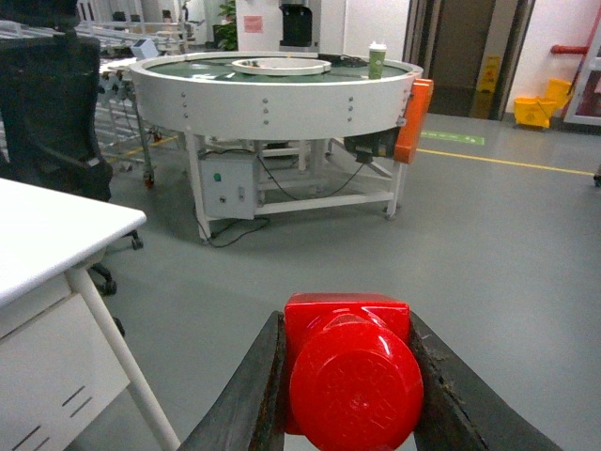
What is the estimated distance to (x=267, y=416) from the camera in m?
0.072

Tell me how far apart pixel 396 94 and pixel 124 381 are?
167.9 cm

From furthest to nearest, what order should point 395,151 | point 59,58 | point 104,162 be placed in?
point 395,151 → point 104,162 → point 59,58

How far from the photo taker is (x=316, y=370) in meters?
0.072

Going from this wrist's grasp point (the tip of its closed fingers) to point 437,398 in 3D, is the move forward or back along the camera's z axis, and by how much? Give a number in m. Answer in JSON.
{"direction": "back", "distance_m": 0.026}

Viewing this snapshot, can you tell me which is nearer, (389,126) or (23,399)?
(23,399)

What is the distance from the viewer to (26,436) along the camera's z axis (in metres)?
0.711

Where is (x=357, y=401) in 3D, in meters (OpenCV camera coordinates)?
(0.010, 0.031, 0.071)

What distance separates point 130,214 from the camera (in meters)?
0.711

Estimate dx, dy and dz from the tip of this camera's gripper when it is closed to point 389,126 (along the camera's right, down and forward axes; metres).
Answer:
(0.420, -0.579, 1.835)

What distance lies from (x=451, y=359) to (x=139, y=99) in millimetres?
2147

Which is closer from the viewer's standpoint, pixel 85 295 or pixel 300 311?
pixel 300 311

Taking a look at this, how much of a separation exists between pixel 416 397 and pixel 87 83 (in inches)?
71.90

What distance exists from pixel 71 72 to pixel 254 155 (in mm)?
820

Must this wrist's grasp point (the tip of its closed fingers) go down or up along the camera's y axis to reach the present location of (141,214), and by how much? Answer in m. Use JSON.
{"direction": "up", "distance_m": 0.061}

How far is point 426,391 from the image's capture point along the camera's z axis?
0.261ft

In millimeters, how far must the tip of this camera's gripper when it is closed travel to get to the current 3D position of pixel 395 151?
2026

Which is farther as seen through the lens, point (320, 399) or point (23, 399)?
point (23, 399)

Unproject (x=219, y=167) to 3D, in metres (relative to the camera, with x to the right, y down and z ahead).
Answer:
(-0.424, -0.327, 1.850)

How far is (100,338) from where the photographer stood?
2.690ft

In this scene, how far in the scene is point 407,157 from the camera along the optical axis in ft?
6.574

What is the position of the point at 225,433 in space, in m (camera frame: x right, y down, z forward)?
(-0.013, 0.032, 0.061)

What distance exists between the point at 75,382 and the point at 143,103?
151.4cm

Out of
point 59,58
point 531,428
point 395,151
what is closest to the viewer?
point 531,428

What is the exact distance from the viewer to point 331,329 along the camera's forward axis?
0.076m

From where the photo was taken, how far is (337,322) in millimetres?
79

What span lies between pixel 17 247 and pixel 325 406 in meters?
0.721
